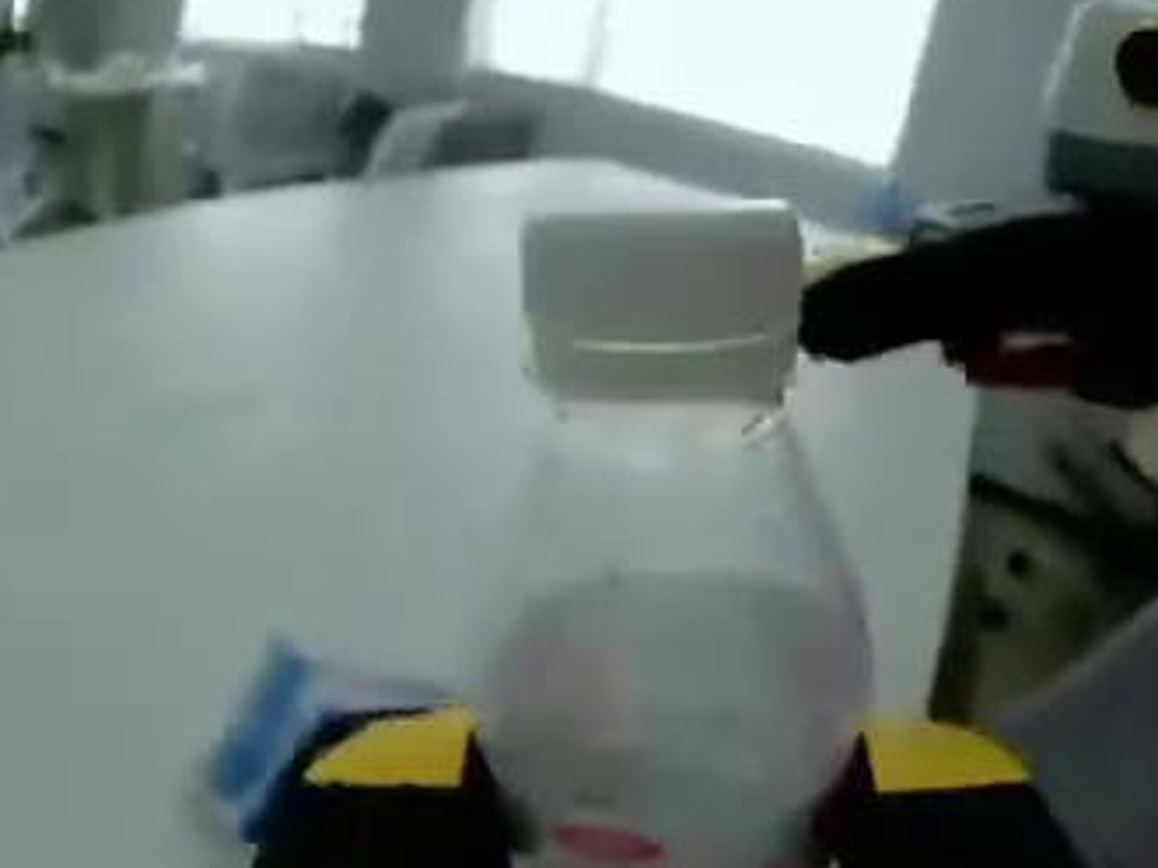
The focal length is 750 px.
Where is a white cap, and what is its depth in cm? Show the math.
Location: (673, 302)
Endpoints: (526, 302), (799, 302)
Apparent size = 799 - 526 = 273 px
True size: about 2.8 cm
Distance from the camera = focal length * true size / apparent size = 750 * 2.8 / 273 = 7.7 cm
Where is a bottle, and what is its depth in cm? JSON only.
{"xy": [673, 694], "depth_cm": 7.5}
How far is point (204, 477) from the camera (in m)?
0.455
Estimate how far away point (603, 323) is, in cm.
7.2
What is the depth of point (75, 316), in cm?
60.6
